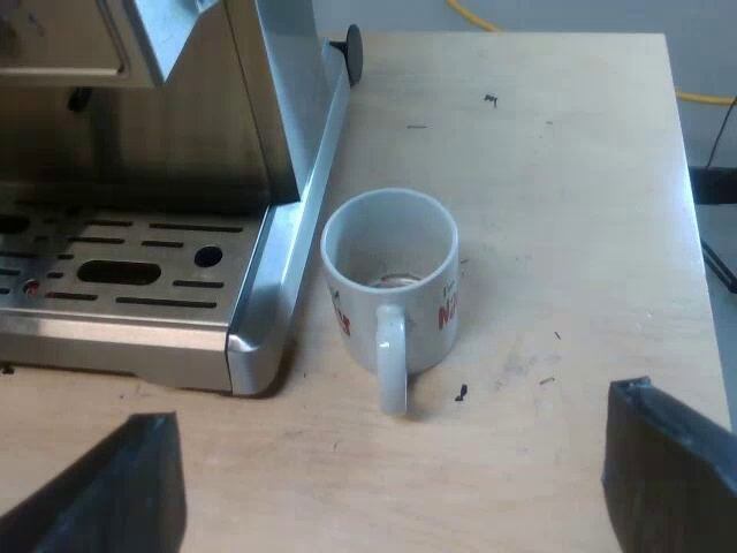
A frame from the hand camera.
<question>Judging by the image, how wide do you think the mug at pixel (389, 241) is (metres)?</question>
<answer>0.075</answer>
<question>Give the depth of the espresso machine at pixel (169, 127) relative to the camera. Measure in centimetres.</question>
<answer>45.5</answer>
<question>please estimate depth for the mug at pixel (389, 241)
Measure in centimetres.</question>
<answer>46.3</answer>
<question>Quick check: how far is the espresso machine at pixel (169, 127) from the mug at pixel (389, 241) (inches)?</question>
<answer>6.3</answer>
